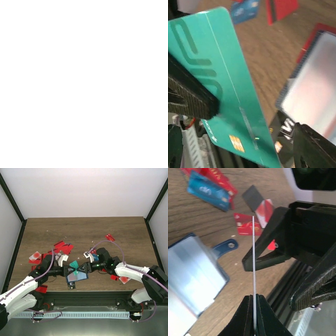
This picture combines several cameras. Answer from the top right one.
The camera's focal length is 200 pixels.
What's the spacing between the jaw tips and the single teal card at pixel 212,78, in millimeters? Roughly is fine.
30

